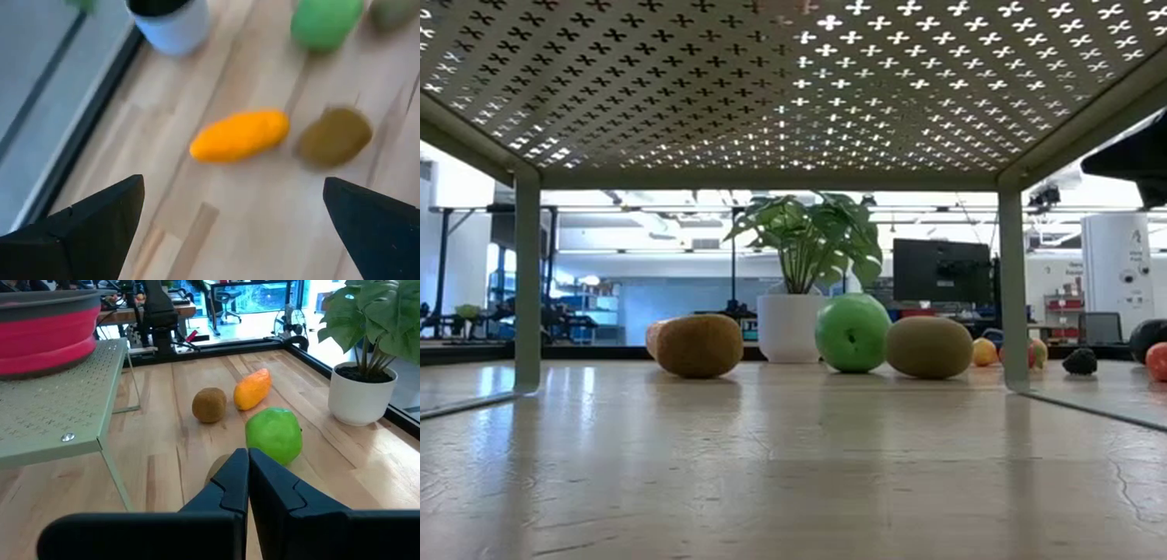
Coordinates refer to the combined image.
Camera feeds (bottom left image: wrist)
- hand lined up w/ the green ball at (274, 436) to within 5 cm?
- no
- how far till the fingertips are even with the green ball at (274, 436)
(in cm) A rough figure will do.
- 19 cm
